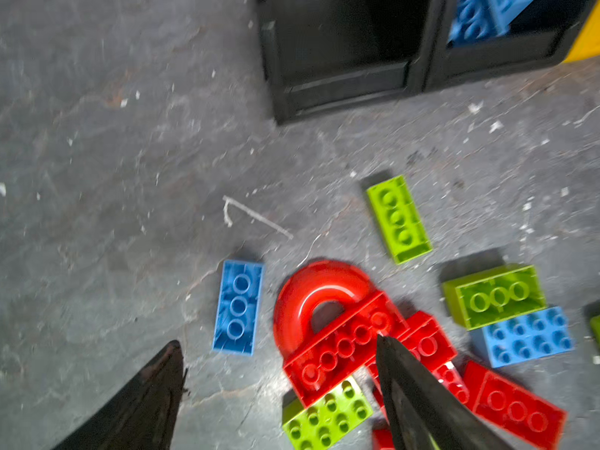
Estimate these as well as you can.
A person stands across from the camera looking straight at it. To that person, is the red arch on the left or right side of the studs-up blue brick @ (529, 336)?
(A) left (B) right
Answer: (B)
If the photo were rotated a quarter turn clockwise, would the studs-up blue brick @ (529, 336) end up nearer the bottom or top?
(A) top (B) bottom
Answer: (B)
